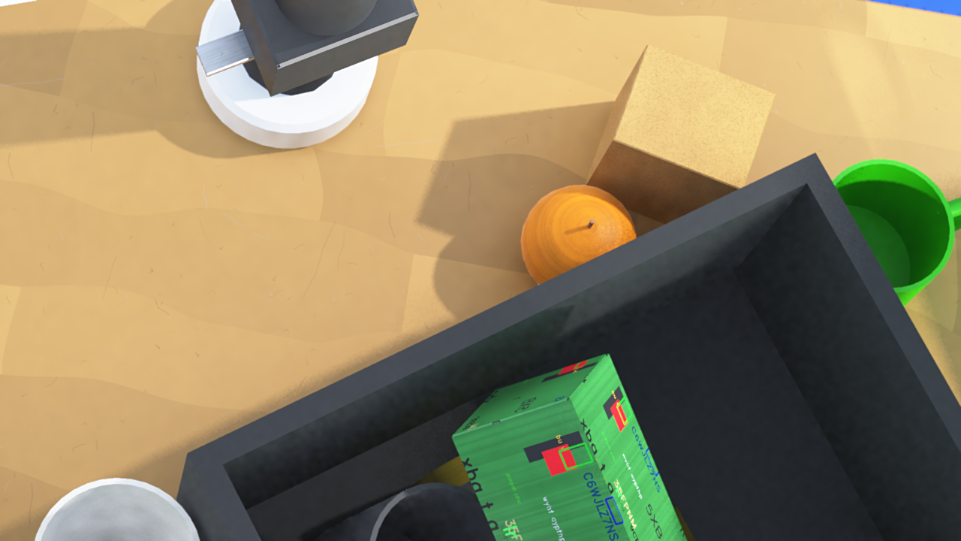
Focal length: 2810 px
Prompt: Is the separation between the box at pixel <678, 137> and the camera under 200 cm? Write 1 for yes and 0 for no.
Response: 1

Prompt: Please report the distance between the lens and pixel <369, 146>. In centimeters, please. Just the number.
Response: 167

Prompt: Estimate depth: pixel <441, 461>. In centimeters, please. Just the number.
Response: 162

